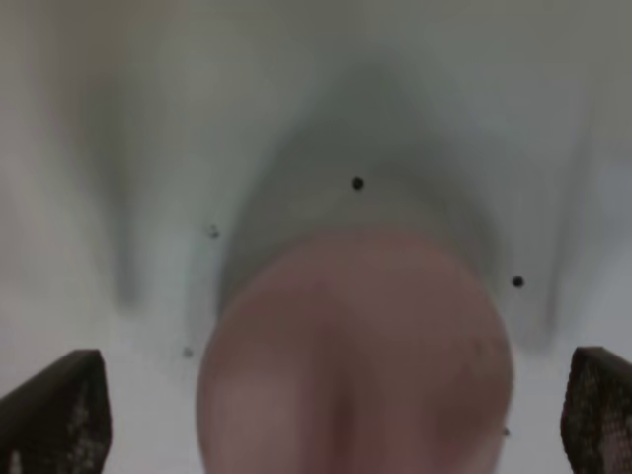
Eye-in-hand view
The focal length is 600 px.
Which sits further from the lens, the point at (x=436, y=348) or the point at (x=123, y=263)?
The point at (x=123, y=263).
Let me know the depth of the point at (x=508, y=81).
About 12.5cm.
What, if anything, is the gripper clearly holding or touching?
Nothing that can be clearly seen
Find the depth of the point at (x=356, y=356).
About 11.5cm.
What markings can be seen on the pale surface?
It has a few small, dark, round dots scattered on it.
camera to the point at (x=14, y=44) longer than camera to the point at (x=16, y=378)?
No.
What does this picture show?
A blurry close-up shows a rounded pinkish object in front of a pale grey surface with small dark dots, with dark shapes at the lower left and right edges.
